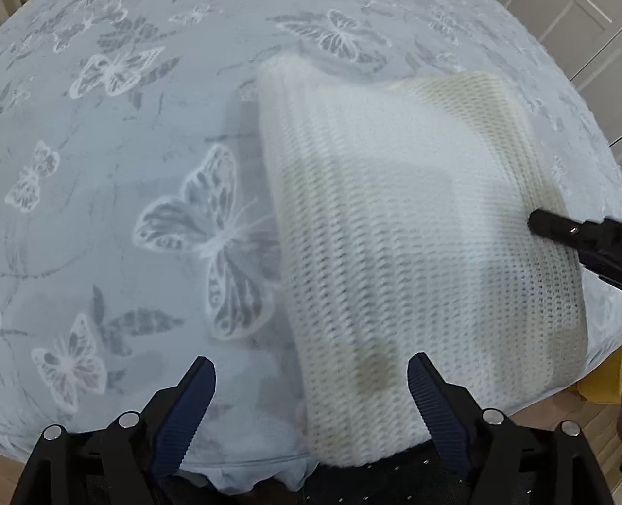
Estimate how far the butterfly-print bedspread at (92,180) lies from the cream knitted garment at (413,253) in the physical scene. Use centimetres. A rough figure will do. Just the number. 24
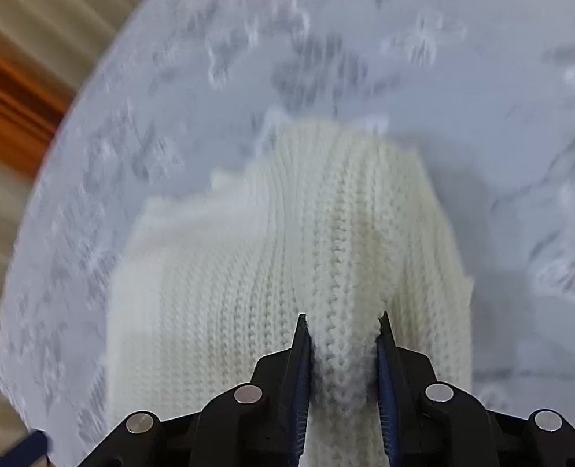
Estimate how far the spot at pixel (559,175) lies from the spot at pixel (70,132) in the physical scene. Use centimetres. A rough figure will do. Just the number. 80
